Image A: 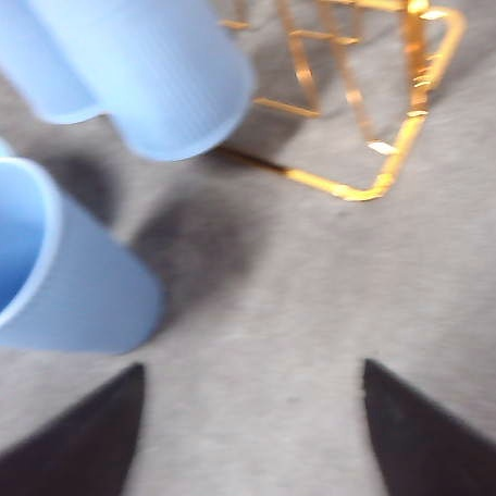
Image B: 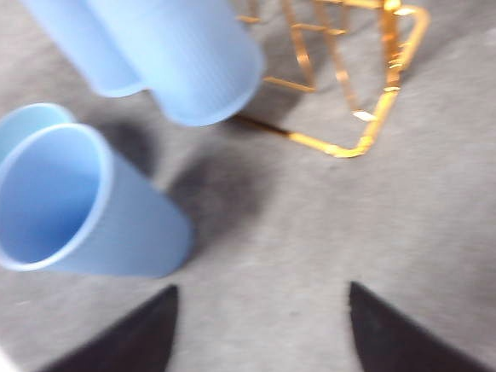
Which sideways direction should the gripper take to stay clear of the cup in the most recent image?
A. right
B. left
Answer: A
